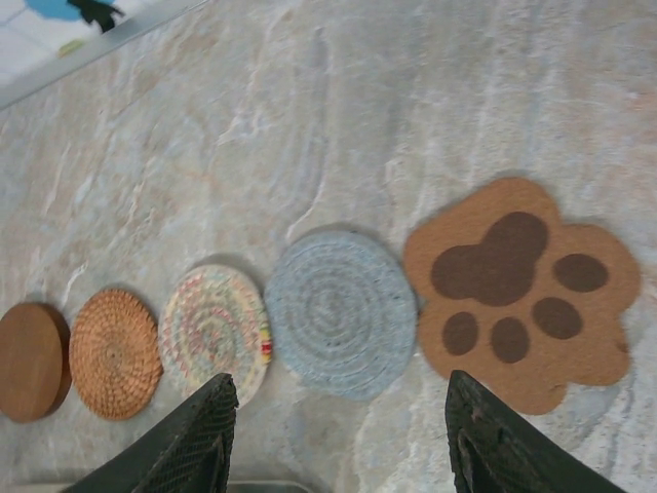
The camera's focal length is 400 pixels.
Query: Pretend the robot grabs the blue-grey coaster @ x=339, y=295 and brings it to the multicoloured coaster @ x=213, y=323. Does the gripper carry it left or right in the frame?
Result: left
Query: Does the paw coaster @ x=528, y=292 measure under 280 mm across?
Result: yes
Query: Which horizontal direction in the frame leads the multicoloured coaster @ x=213, y=323 to the paw coaster @ x=528, y=292?
Result: right
